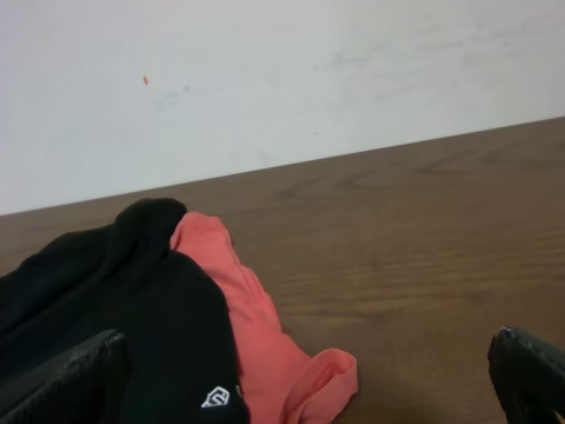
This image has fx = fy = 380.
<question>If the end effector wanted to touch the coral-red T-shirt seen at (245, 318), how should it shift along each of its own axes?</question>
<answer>2.2 in left / 6.0 in down / 7.2 in forward</answer>
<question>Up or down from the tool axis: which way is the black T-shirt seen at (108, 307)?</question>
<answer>Down</answer>
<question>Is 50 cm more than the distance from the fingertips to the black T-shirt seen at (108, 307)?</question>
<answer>Yes</answer>
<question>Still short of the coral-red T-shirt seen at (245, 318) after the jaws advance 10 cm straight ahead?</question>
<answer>Yes</answer>
